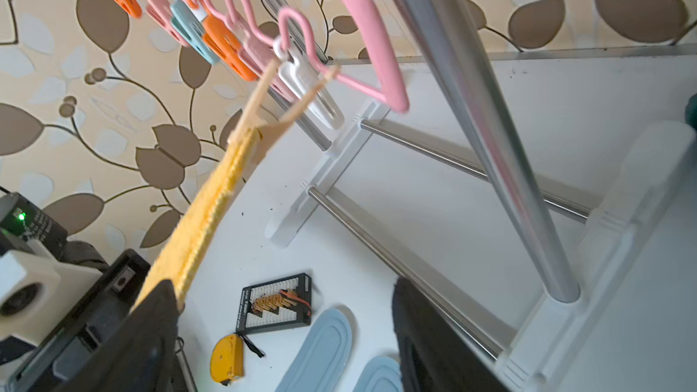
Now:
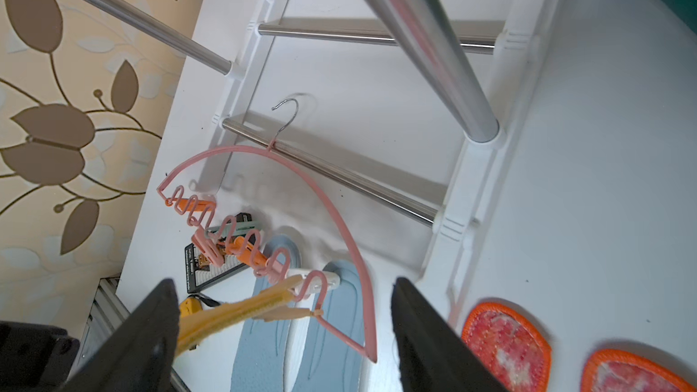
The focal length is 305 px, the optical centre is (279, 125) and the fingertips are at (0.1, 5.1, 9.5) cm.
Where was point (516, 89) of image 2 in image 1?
[603, 264]
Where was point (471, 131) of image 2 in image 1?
[551, 287]
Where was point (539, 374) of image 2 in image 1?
out of view
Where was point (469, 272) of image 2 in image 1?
out of view
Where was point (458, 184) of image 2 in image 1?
[528, 333]
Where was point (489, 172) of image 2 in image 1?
[564, 333]
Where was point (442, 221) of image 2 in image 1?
[507, 361]
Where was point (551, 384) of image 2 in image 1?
out of view
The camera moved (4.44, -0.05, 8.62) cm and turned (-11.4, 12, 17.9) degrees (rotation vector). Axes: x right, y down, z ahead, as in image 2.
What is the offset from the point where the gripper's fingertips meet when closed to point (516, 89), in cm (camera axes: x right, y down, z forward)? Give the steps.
In image 1: (603, 264)
Lens distortion: small
Corrected for the turn = (603, 264) rotated by (11.4, -12, -17.9) degrees = (495, 105)
Shift in x = 495 − 516 = -21 px
Pixels from centre = 495 − 279 = 216 px
Depth = (focal length × move right − pixels from centre × move ahead) ÷ shift = (305 × 4.44 − 216 × 8.62) ÷ (-21) = (1354.2 − 1861.92) ÷ (-21) = -507.72 ÷ (-21) = 24.2 cm
Right of the camera ≈ 18.7 cm
Down from the camera ≈ -2.6 cm
Offset = (right, down, depth) − fingertips = (18.7, -2.6, 24.2) − (0.1, 5.1, 9.5) = (18.6, -7.7, 14.7) cm
Is that point where the fingertips would close? no
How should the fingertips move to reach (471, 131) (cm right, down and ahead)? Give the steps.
In image 1: (551, 287)
Lens distortion: small
Corrected for the turn = (551, 287) rotated by (11.4, -12, -17.9) degrees = (464, 136)
Shift in x = 464 − 471 = -7 px, too small to triangulate
Depth ≈ 22.6 cm
Right of the camera = (x − centre x) × depth ÷ focal length = (471 − 279) × 22.6 ÷ 305 = 14.2 cm
Down from the camera = (y − centre y) × depth ÷ focal length = (131 − 125) × 22.6 ÷ 305 = 0.4 cm
Offset = (right, down, depth) − fingertips = (14.2, 0.4, 22.6) − (0.1, 5.1, 9.5) = (14.1, -4.7, 13.1) cm
Is that point where the fingertips would close? no
